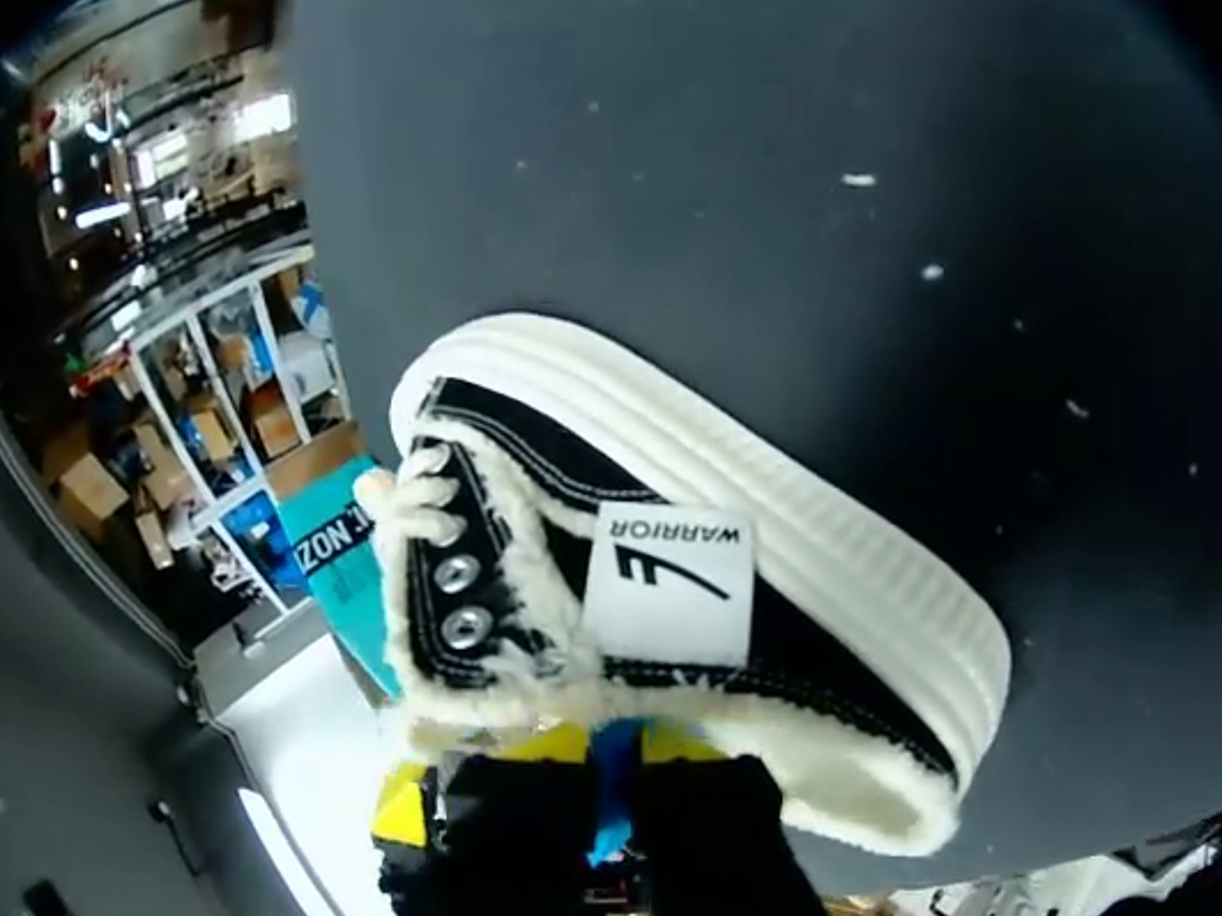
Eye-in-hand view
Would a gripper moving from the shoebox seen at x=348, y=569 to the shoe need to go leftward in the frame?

no

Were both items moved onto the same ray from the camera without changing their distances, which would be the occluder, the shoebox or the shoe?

the shoe

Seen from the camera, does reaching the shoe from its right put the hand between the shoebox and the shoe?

no

